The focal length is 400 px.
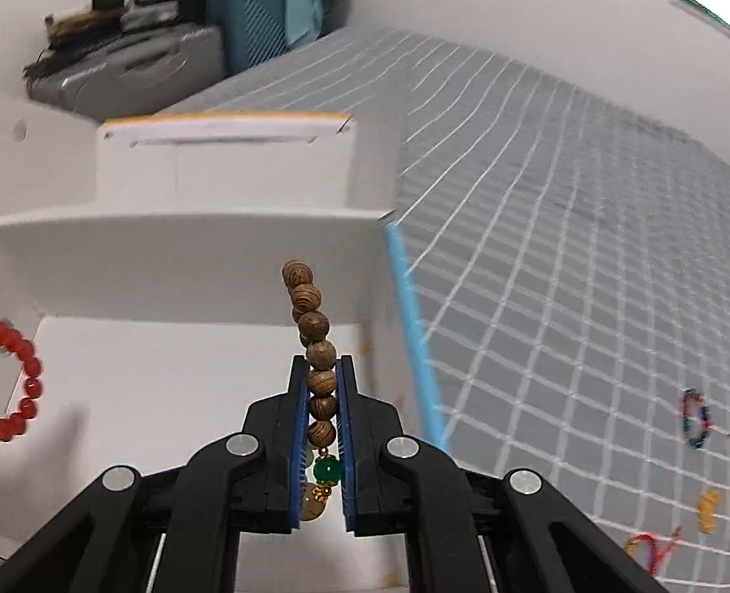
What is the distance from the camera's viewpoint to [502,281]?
422 millimetres

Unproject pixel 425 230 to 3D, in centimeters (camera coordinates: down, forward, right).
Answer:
(-7.8, 46.8, 7.4)

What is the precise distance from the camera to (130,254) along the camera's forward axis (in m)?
0.263

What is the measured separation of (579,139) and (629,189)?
179mm

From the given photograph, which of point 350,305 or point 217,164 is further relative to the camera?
point 217,164

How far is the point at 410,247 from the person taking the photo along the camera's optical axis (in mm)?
439

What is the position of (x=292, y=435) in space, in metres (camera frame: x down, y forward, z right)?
(0.029, 0.078, -0.014)

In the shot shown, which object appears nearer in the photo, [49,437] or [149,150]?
[49,437]

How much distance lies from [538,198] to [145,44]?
0.839 metres

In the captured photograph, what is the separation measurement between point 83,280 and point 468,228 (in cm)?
43.2

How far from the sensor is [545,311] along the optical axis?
397mm

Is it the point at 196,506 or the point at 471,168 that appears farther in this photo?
the point at 471,168

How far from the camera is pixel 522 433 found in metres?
0.296

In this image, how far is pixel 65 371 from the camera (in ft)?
0.891

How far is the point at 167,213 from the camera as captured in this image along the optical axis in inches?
9.54

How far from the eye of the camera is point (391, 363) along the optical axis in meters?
0.252

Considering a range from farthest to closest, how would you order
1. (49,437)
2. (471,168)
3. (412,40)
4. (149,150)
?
(412,40)
(471,168)
(149,150)
(49,437)

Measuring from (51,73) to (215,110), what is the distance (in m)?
0.387

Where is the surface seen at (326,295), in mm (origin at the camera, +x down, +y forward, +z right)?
(-1, 319, -31)

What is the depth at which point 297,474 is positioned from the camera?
0.070 meters

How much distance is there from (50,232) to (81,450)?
173mm

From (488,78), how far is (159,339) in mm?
947

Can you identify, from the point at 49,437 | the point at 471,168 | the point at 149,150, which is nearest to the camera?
the point at 49,437
